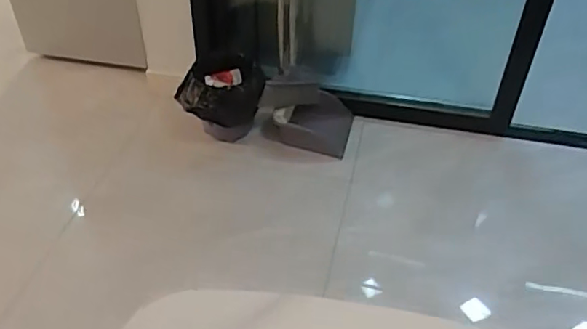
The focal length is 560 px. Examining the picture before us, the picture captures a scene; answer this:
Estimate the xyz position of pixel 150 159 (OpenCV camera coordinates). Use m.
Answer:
(-0.562, -0.020, 2.181)

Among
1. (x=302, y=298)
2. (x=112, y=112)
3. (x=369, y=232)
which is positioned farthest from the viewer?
(x=112, y=112)

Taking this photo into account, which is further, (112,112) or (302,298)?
(112,112)

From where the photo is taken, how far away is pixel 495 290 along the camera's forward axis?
5.310ft

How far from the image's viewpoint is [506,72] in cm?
214.9

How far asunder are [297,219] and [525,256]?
68.3 centimetres

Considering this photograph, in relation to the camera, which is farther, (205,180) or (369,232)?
(205,180)

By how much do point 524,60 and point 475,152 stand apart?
40.4 centimetres

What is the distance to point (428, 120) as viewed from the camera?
6.805 ft

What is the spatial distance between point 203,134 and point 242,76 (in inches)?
10.39

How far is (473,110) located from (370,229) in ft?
2.034

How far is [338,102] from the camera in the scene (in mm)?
2118

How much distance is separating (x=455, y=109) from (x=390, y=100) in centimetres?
22.5

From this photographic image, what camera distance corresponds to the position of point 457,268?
1674mm

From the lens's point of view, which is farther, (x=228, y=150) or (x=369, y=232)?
(x=228, y=150)

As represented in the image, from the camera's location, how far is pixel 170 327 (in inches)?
21.77

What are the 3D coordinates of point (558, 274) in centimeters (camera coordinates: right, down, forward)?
(69.9, 29.5, 159.9)

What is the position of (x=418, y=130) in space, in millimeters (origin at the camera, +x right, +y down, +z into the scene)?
(440, -122, 2079)

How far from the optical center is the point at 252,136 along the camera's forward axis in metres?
1.957

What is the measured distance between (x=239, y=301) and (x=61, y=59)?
76.26 inches

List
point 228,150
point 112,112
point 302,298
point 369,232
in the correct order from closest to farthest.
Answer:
point 302,298
point 369,232
point 228,150
point 112,112

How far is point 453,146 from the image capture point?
6.676ft

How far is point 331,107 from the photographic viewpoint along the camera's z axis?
2.107m
